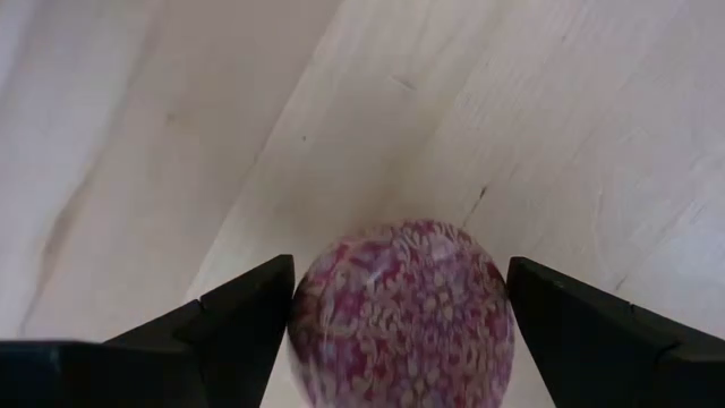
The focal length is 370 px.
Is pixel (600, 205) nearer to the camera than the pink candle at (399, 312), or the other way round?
the pink candle at (399, 312)
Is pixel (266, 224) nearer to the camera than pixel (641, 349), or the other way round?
pixel (641, 349)
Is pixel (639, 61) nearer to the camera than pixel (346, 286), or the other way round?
pixel (346, 286)
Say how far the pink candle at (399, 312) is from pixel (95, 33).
about 12.5cm
